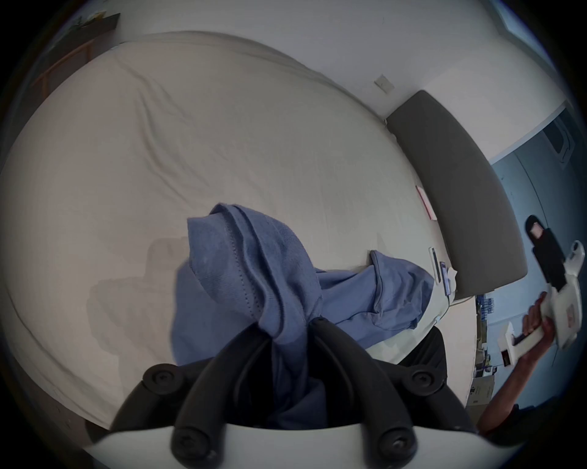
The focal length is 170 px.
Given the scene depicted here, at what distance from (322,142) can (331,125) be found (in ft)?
0.48

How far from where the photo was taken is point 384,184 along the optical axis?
1.633 feet

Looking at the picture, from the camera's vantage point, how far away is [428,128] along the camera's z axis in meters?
0.83

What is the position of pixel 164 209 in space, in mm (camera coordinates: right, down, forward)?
(-149, -30, 164)

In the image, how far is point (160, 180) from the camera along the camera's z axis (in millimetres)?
169

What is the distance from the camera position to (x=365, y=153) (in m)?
0.52

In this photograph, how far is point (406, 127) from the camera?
3.241 ft

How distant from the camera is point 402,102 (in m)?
0.99

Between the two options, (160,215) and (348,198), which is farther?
(348,198)

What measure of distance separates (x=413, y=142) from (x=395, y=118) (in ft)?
1.02

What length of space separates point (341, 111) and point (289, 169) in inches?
22.12

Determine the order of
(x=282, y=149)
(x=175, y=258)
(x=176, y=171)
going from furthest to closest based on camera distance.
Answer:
(x=282, y=149) → (x=176, y=171) → (x=175, y=258)

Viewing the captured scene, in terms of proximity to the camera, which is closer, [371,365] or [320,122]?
[371,365]

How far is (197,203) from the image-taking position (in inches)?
7.40

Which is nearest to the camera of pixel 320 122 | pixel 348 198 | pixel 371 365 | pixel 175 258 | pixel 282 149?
pixel 371 365

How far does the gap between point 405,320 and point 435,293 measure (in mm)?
365

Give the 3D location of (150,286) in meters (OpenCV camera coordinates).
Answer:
(-0.144, 0.052, 0.131)

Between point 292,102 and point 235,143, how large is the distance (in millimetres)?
302

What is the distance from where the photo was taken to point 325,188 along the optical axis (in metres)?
0.32

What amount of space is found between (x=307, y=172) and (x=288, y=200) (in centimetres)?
8.8

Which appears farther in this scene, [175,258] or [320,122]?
[320,122]

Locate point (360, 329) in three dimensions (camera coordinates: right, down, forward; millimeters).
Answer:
(99, 139, 220)

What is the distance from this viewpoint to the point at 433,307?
0.43 meters
